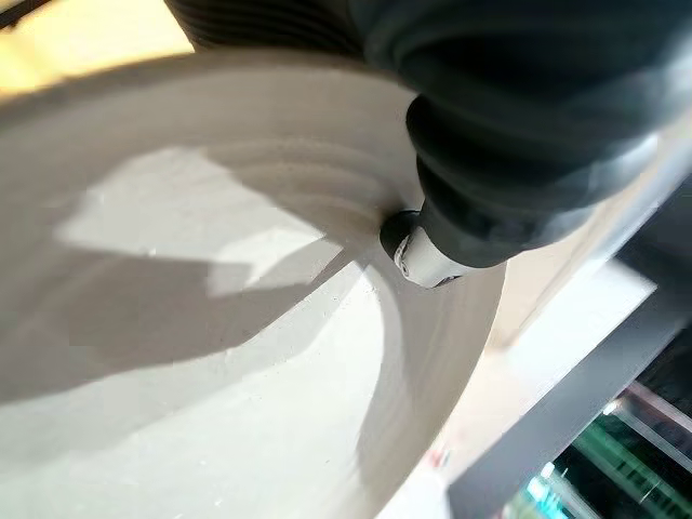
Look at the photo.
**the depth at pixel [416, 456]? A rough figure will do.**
That's 216 millimetres.

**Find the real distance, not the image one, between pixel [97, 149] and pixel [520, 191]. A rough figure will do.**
approx 90 millimetres

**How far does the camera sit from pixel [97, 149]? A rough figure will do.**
The camera is 74 millimetres from pixel [97, 149].

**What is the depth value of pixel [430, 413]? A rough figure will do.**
Depth: 218 millimetres.

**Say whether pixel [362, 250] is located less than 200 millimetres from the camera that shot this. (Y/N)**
Y

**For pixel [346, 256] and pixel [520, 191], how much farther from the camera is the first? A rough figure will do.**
Looks like 71 millimetres.

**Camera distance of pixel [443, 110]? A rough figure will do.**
Estimated at 68 millimetres.

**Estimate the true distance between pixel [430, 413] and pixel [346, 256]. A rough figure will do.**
Looks like 135 millimetres.

